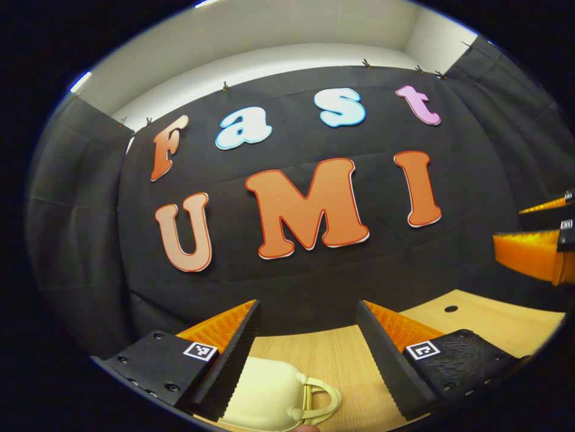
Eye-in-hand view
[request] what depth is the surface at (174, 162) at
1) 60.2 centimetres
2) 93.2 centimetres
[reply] 1
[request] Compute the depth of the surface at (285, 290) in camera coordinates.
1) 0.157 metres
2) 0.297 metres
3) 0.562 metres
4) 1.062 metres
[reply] 3
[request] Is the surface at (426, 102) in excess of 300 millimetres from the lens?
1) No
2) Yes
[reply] 2
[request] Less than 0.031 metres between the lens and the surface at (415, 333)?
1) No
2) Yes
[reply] 1
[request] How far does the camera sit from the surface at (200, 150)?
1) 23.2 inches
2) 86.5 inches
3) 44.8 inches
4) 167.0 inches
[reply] 1
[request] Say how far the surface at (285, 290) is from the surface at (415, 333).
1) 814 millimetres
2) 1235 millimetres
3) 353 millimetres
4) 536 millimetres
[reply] 4
